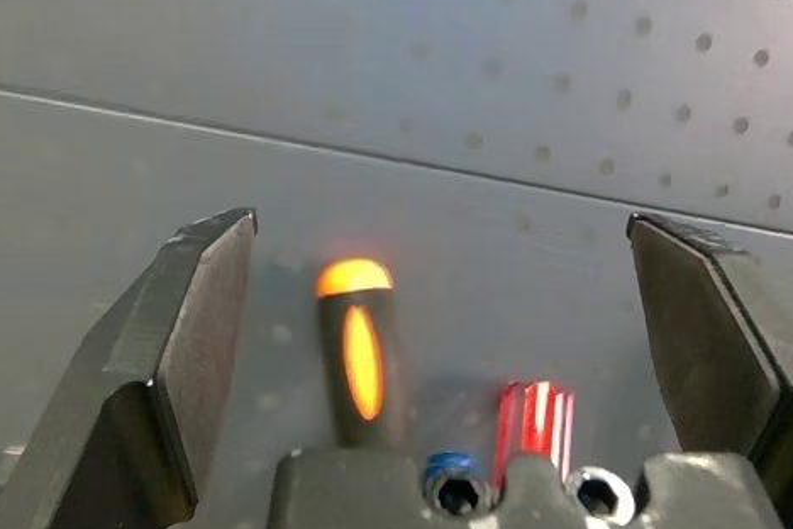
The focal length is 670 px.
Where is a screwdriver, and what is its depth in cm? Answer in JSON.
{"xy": [356, 302], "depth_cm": 22.2}
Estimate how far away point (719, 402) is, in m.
0.090
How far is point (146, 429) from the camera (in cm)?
8.3
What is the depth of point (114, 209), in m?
0.203
